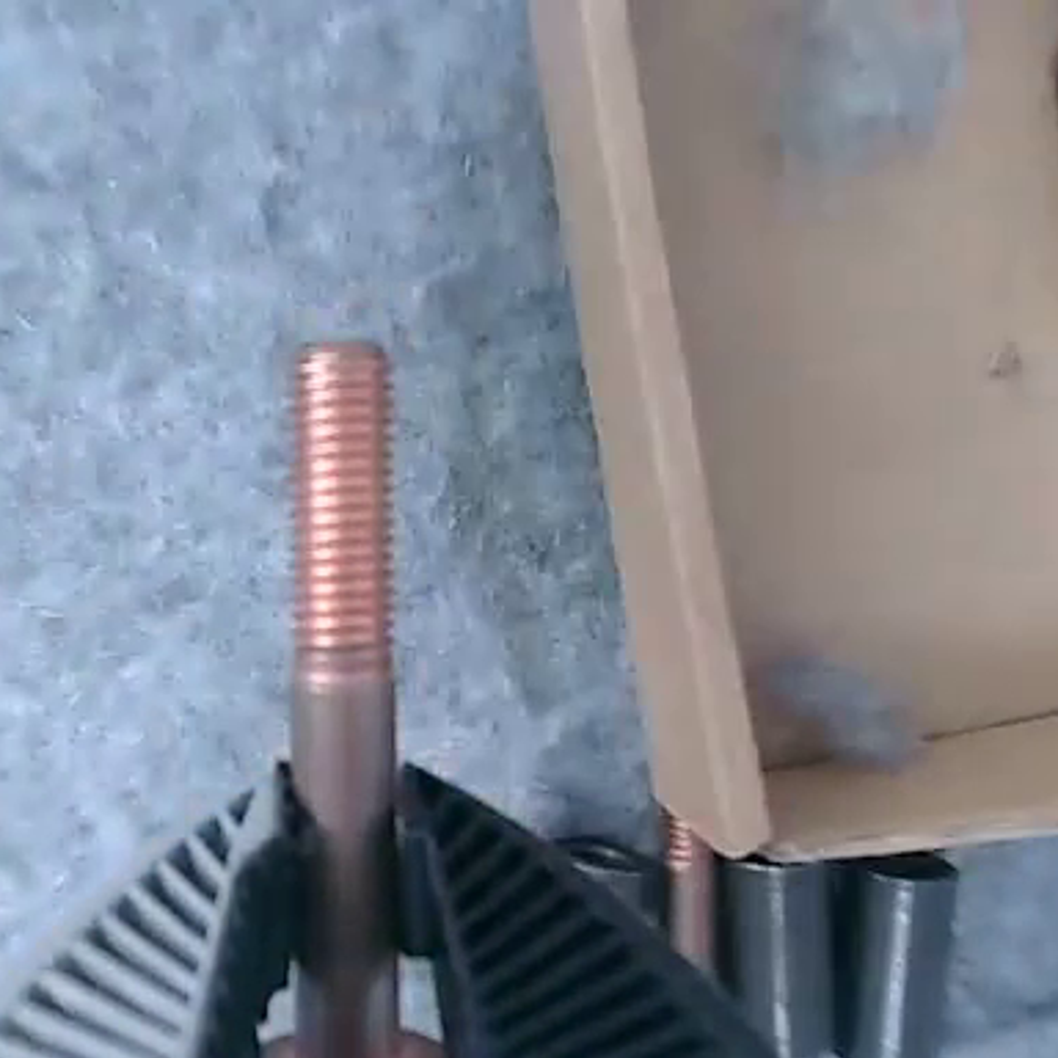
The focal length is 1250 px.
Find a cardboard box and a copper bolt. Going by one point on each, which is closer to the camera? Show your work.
Cardboard box: at (643, 527), depth ≈ 17.3 cm
Copper bolt: at (343, 590), depth ≈ 12.3 cm
Comparison: 12.3 < 17.3
Answer: copper bolt
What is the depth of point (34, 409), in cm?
19.8
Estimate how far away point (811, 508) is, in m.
0.20
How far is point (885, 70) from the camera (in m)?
0.18
